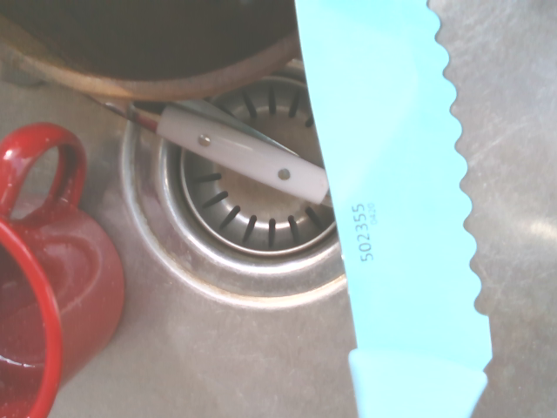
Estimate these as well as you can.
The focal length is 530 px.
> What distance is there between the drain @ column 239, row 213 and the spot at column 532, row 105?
Approximately 5.1 inches.
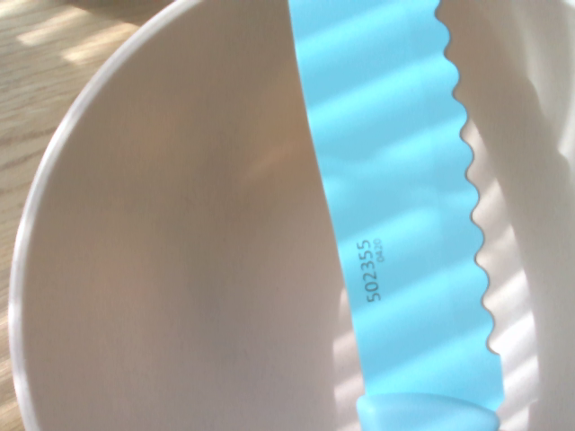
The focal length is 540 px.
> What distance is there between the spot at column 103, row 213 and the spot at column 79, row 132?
Approximately 1.2 inches.
